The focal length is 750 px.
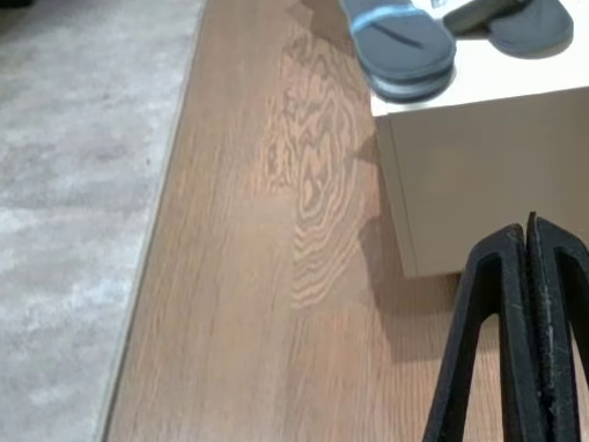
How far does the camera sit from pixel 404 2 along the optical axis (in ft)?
3.301

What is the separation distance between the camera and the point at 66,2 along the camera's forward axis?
2207 millimetres

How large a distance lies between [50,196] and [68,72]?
1.506 ft

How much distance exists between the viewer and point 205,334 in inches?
48.82

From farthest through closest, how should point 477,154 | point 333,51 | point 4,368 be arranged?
1. point 333,51
2. point 4,368
3. point 477,154

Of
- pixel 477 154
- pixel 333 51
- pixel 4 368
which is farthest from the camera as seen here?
pixel 333 51

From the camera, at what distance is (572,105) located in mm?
878

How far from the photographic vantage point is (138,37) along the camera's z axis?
1.996m

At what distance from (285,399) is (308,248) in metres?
0.312

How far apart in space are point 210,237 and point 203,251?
3.4 cm

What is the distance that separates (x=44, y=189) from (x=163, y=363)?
56.6 centimetres

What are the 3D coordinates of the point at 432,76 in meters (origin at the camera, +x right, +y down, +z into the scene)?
(0.160, -0.173, 0.882)

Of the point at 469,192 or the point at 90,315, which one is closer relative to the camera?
the point at 469,192

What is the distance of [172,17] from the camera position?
2044 mm

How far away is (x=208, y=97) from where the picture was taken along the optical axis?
1741 millimetres

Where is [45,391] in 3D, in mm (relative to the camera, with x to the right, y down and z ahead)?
(-376, 263, 1226)

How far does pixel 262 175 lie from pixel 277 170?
30mm

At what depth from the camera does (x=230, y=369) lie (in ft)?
3.857

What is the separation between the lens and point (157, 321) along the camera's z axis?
1286mm

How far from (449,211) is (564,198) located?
0.159 meters

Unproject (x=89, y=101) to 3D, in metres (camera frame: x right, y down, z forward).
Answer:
(-0.451, -0.268, 1.827)

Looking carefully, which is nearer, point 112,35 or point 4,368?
point 4,368

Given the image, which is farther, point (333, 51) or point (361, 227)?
point (333, 51)
